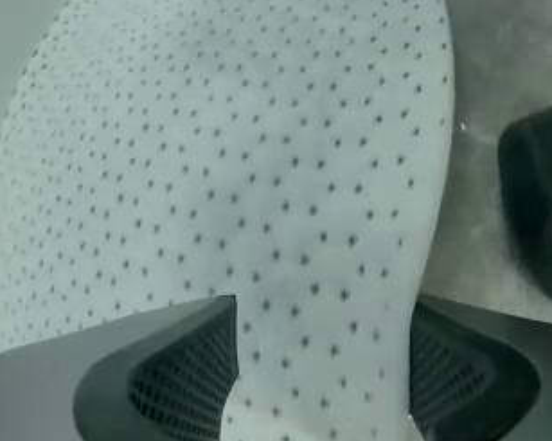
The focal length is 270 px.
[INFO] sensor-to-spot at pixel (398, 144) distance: 10.1 centimeters
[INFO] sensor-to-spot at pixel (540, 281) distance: 9.0 centimeters
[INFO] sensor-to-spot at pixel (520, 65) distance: 10.9 centimeters
